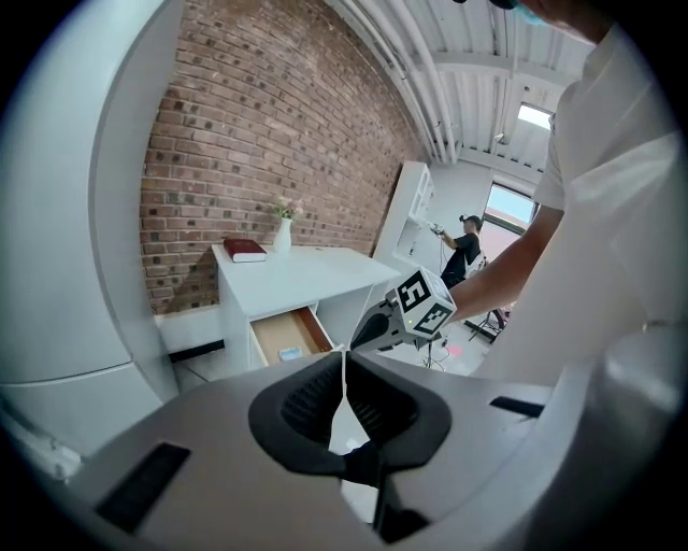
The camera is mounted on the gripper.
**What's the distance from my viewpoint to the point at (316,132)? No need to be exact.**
96 centimeters

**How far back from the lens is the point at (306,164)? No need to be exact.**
104 centimeters

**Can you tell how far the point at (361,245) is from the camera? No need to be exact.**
214 centimeters

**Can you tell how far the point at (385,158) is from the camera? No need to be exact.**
169 centimeters

